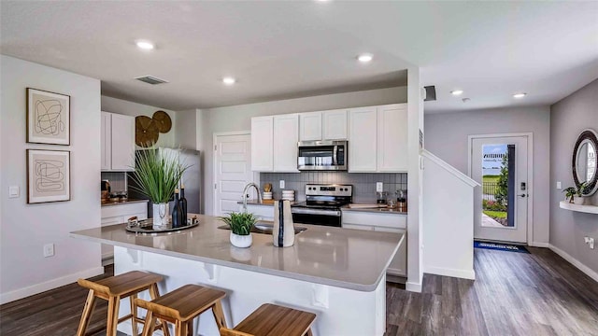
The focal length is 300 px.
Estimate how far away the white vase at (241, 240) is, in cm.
187.0
